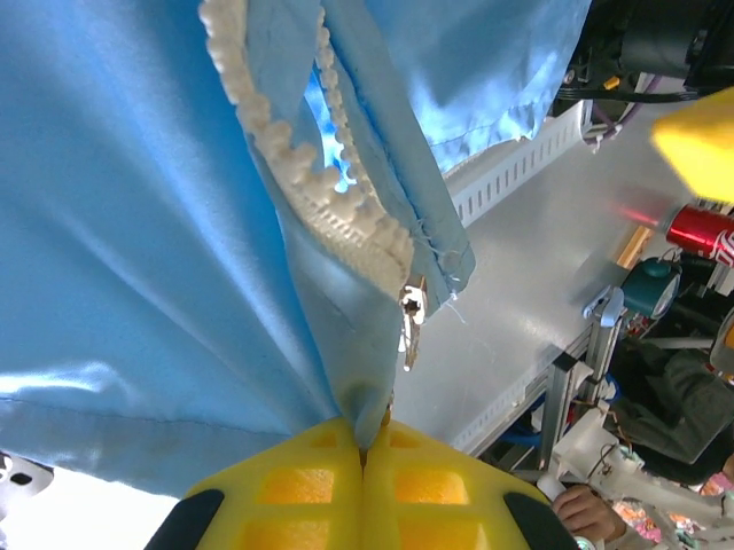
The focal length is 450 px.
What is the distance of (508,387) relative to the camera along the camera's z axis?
62.3 cm

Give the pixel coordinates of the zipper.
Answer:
[299,175]

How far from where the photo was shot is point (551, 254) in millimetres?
499

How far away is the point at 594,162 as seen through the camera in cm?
45.5

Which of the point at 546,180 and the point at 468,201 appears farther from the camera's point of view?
the point at 546,180

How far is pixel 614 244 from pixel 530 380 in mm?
227

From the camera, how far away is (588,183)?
0.47m

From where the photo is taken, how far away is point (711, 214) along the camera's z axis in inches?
26.08

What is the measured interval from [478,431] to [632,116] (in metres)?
0.44

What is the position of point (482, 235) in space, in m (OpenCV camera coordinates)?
(0.107, -0.038, 0.394)

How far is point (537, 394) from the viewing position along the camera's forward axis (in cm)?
72.3

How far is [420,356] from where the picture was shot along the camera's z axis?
1.418 feet

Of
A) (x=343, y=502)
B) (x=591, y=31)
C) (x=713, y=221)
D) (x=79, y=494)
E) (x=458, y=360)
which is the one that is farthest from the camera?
(x=713, y=221)

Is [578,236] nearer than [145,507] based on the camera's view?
No

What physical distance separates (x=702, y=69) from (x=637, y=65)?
0.05 metres

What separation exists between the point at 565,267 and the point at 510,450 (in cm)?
48.5

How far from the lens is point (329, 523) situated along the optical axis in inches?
2.30

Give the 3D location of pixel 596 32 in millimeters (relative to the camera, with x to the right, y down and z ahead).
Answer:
(182, -189, 342)
